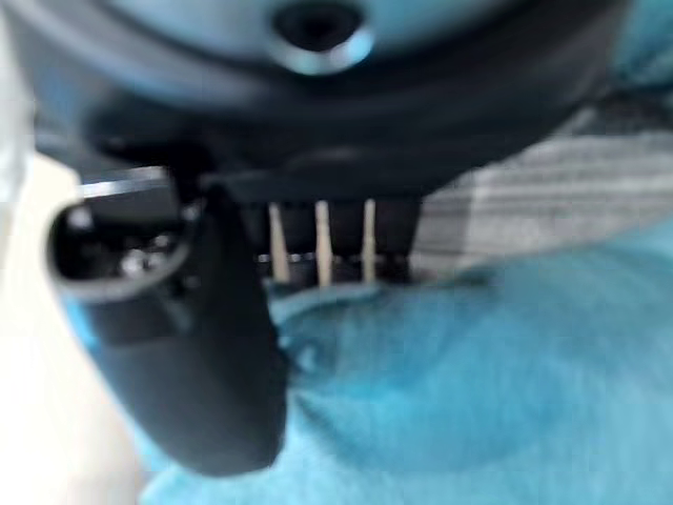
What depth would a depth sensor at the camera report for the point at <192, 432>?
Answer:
About 8.7 centimetres.
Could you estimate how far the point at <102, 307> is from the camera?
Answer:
About 6.3 centimetres.
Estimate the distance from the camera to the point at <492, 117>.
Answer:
About 5.9 centimetres.
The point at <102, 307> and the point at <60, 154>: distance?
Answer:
About 3.6 centimetres.
